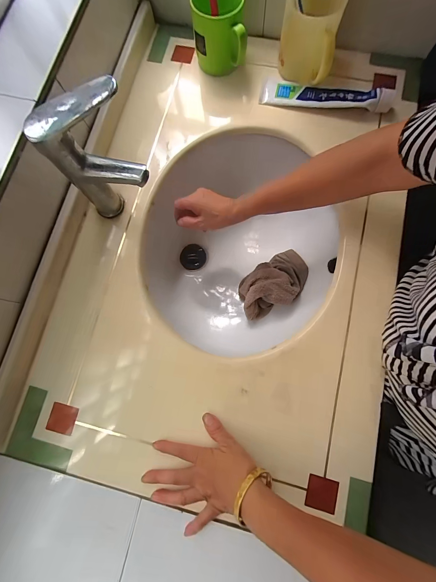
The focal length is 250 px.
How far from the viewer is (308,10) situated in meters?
0.40

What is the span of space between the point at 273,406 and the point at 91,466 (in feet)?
0.87

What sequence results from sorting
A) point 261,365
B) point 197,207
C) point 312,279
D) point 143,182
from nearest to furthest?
point 143,182, point 261,365, point 197,207, point 312,279

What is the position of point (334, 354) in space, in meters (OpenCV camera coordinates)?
(0.173, 0.094, 0.378)

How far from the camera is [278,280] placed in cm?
45.6

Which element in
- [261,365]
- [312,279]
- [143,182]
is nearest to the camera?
[143,182]

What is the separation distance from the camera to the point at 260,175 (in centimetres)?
52.3

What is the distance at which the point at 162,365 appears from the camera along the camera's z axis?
0.38m

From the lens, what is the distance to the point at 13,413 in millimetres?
365

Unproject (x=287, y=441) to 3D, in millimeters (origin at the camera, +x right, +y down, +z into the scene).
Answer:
(96, 208, 352)

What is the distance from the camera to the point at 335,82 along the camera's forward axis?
45.2cm

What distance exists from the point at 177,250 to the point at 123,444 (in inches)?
15.88

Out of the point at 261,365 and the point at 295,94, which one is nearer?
the point at 261,365

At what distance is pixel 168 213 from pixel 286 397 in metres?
0.46

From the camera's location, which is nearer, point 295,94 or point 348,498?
point 348,498

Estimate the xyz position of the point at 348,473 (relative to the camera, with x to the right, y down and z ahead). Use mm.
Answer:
(174, 244, 339)

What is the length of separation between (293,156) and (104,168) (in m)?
0.34

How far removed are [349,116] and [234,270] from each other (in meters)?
0.35

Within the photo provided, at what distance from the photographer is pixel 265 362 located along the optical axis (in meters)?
0.37

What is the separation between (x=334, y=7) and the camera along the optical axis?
1.255 ft

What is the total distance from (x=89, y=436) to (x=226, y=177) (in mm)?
521

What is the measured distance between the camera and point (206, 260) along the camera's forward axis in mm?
600

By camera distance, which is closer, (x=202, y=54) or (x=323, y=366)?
(x=323, y=366)
